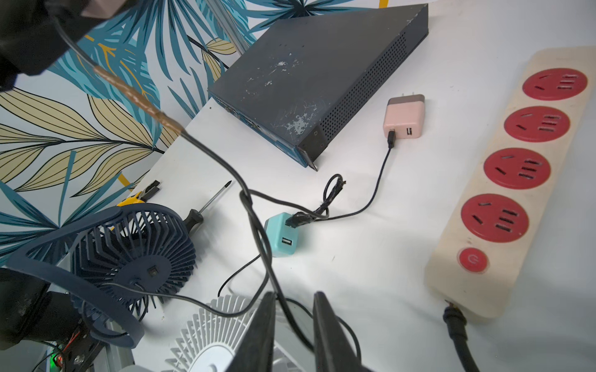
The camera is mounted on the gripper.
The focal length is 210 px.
Query: State whether the power strip seen at (516, 180) appears left or right of the gripper.
Result: Right
Query: Approach-axis distance from fingertips to the power strip seen at (516, 180), please. Give it in centimeters.
Result: ~8.3 centimeters
